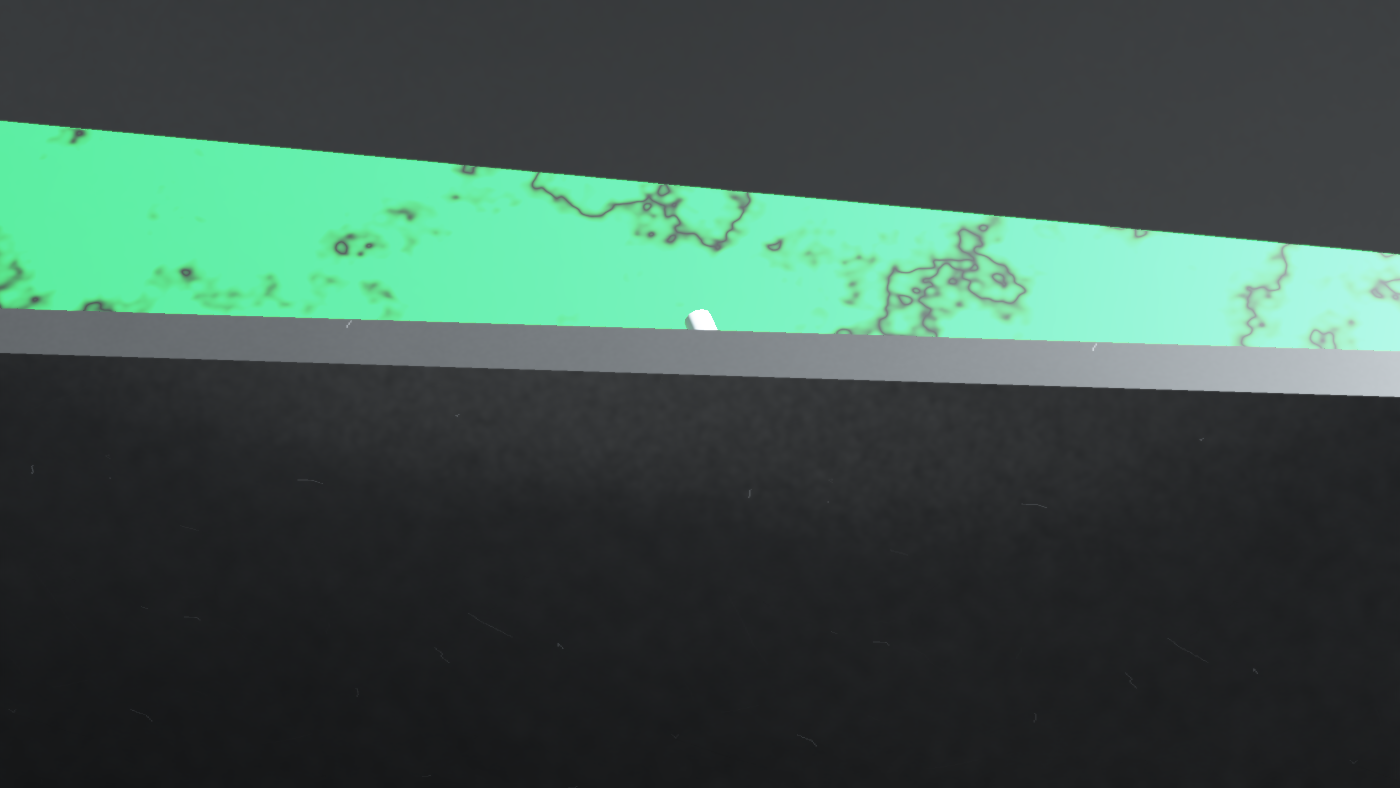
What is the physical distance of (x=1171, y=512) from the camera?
520 mm

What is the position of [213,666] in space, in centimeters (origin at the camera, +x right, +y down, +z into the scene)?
(-6.9, 3.9, 56.2)

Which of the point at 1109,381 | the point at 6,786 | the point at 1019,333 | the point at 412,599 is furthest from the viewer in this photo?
the point at 1019,333

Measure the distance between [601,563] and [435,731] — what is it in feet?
0.159

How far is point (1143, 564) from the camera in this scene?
0.529 meters

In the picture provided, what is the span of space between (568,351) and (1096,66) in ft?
4.325

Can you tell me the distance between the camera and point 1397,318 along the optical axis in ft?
2.188

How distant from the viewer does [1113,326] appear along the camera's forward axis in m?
0.668

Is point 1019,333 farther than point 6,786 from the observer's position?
Yes

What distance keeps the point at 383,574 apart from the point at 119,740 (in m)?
0.060

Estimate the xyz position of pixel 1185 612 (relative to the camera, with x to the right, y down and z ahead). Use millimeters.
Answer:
(66, 30, 537)

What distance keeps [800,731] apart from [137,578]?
96mm

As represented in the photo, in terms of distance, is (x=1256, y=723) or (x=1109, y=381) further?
(x=1256, y=723)

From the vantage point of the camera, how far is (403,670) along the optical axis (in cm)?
56.0

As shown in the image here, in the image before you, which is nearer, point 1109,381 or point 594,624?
point 1109,381

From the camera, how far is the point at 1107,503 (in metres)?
0.520

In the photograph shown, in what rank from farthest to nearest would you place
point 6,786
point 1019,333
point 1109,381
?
point 1019,333 > point 6,786 > point 1109,381

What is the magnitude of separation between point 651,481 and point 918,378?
41 millimetres

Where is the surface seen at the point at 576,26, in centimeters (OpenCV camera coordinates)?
(-5.7, -17.0, 183.3)

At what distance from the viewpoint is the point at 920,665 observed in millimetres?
550

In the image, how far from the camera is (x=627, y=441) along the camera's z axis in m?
0.517

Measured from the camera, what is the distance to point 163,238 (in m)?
0.689
